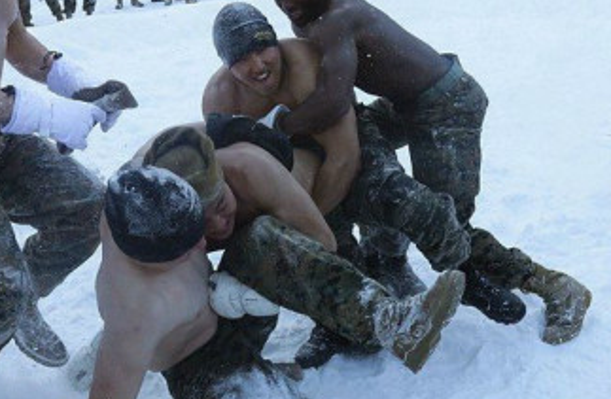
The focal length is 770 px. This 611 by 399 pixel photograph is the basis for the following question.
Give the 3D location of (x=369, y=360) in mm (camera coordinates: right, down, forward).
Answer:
(217, 544, 2605)

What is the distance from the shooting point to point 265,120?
101 inches

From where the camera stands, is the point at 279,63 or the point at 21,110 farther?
the point at 279,63

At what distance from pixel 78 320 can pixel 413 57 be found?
5.61ft

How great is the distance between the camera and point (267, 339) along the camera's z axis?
8.55ft

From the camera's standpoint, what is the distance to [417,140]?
9.91 ft

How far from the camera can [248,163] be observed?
7.47 ft

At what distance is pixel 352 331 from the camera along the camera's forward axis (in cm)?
211

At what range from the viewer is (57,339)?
2.66 meters

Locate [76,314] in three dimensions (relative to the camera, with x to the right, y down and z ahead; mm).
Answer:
(-953, 481, 3210)

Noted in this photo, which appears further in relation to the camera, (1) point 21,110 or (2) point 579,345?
(2) point 579,345

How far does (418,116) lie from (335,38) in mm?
489

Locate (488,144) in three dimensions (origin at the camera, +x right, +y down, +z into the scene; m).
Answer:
(1.15, -0.34, 4.84)

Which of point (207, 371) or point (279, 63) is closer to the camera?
point (207, 371)

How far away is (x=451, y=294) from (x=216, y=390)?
2.34ft

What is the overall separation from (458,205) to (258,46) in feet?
3.40

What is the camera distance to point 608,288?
300 cm

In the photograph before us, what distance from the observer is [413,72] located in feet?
9.55

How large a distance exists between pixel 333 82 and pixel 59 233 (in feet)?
3.46

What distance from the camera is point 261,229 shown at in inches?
85.7

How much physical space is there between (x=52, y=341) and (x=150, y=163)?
0.85 m
